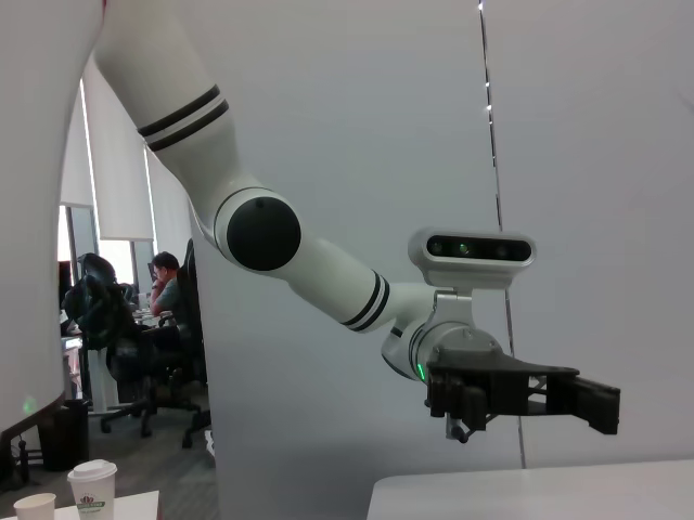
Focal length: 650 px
the spot at pixel x=166, y=378 compared to the spot at pixel x=277, y=379, nearer: spot at pixel x=277, y=379
the spot at pixel x=252, y=99 distance to camera (feet): 3
the spot at pixel x=77, y=236 camera depth (feet): 12
depth offset the spot at pixel x=101, y=378 relative to the spot at pixel x=563, y=303 (feet): 8
real distance the spot at pixel x=277, y=379 to the spot at pixel x=139, y=181 (feet): 11
viewer distance to the spot at pixel x=139, y=181 (feet): 12
